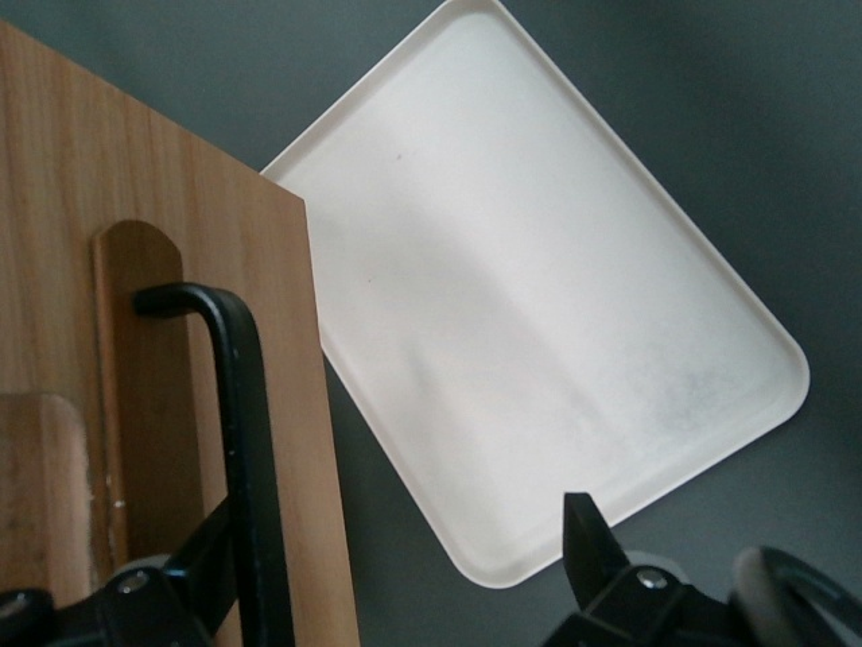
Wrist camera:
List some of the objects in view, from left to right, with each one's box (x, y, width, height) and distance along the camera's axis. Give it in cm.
1. wooden box with handle: [0, 24, 358, 623], 14.7 cm
2. white plastic tray: [264, 0, 544, 588], 38.2 cm

